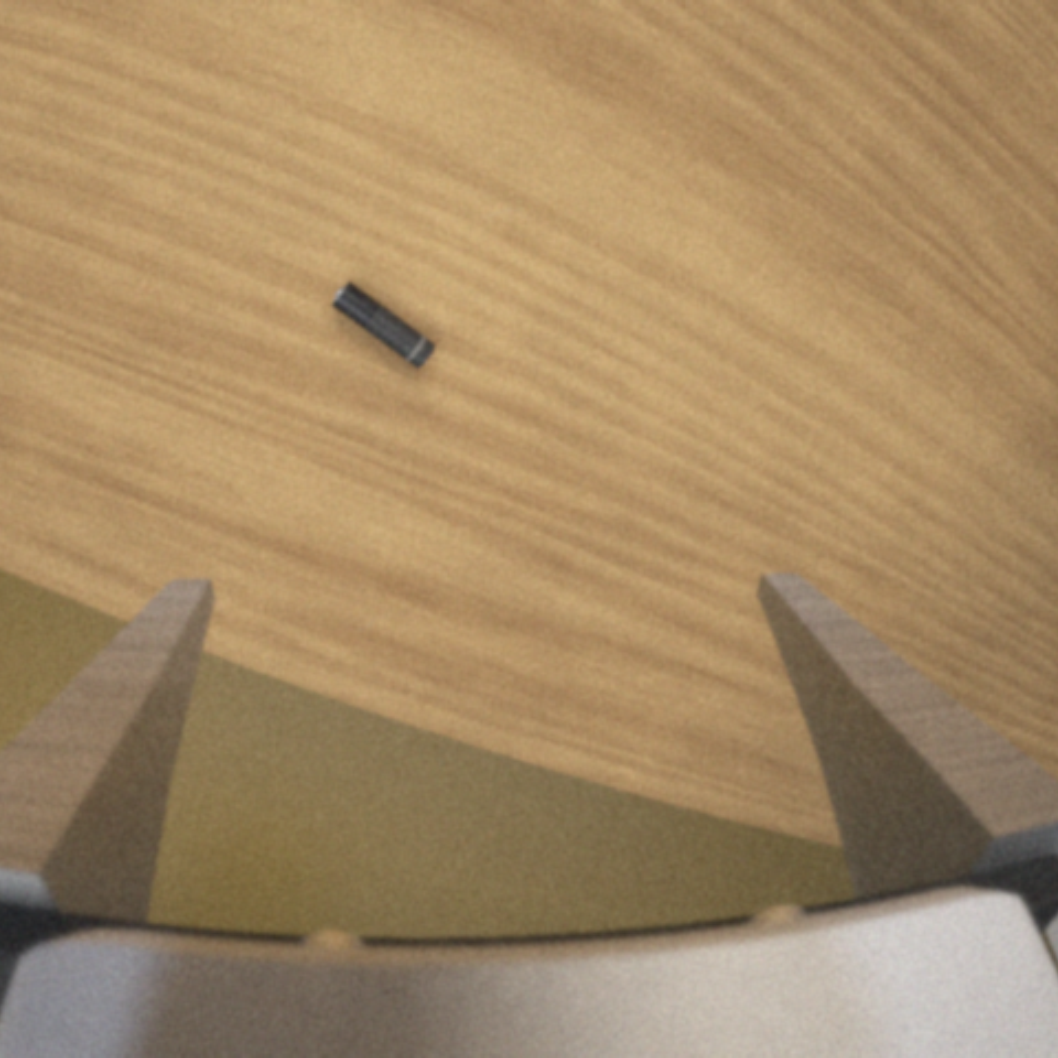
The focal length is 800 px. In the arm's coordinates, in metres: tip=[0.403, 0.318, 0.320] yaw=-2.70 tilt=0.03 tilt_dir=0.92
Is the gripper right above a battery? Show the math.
Battery: pixel (382, 325)
Where the gripper would land: (464, 240)
Error right in the picture ~ -0.037 m
Error up in the picture ~ -0.036 m
Picture right, in the arm's axes = (cos(yaw), sin(yaw)) = (cos(-2.70), sin(-2.70)) = (-0.904, -0.427)
Picture up, in the arm's axes = (-sin(yaw), cos(yaw)) = (0.427, -0.904)
Move = error right * picture right + error up * picture up = -0.037 * (-0.904, -0.427) + (-0.036) * (0.427, -0.904) = (0.018, 0.048) m
Target = tip + move = (0.403, 0.318) + (0.018, 0.048) = (0.421, 0.366) m
Distance to move = sqrt(0.018**2 + 0.048**2) = 0.051 m
Lined up (within 0.02 m)? 0.051 >= 0.02, so no
